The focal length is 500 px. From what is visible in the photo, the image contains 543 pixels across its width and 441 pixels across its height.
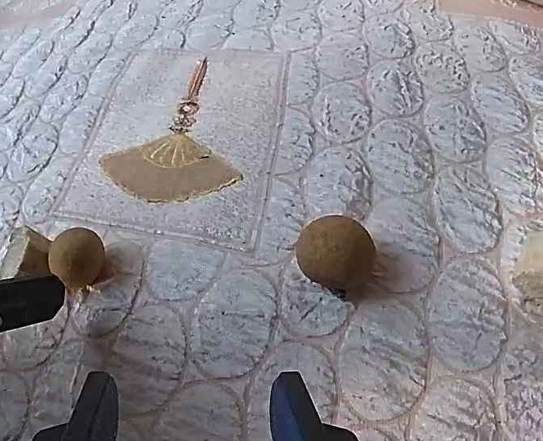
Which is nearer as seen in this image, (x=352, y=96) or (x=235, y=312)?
(x=235, y=312)

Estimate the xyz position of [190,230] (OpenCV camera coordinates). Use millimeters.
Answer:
(-34, 4, 207)

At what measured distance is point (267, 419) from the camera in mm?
156

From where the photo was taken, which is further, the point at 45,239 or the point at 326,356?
the point at 45,239

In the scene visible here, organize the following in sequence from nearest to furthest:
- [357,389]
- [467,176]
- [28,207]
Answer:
[357,389], [467,176], [28,207]

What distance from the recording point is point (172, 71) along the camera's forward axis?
0.915 ft

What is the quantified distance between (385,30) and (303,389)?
22.8 centimetres

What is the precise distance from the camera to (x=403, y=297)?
176mm

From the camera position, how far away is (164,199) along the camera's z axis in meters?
0.219

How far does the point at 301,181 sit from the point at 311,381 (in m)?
0.089

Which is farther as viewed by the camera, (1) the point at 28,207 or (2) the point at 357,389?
(1) the point at 28,207

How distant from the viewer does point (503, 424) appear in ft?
0.469

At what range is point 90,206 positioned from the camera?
0.225 metres

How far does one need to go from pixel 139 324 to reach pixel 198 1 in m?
0.244

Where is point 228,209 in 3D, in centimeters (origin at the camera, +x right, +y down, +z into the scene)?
(-1.8, -0.5, 21.2)

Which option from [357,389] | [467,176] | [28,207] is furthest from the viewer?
[28,207]

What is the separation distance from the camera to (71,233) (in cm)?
19.1

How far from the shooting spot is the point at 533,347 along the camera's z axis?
0.156 meters

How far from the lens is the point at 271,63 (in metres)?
0.269

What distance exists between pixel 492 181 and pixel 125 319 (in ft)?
0.539

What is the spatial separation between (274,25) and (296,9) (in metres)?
0.023

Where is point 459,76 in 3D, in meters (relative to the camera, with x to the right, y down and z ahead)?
(0.101, -0.076, 0.242)

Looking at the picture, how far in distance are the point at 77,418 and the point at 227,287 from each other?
0.104 metres
